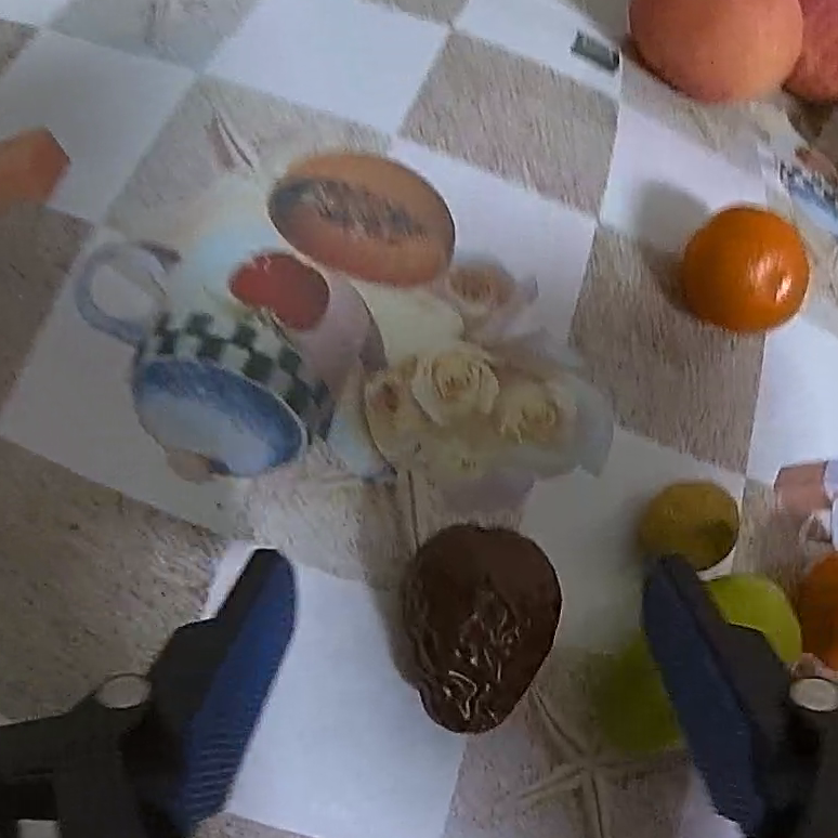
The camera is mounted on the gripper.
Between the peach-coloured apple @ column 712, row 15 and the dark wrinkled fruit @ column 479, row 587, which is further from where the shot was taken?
The farther one is the peach-coloured apple.
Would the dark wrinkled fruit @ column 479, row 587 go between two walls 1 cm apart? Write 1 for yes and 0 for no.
0
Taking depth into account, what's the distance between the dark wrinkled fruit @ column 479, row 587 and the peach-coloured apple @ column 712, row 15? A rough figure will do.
approx 22 cm
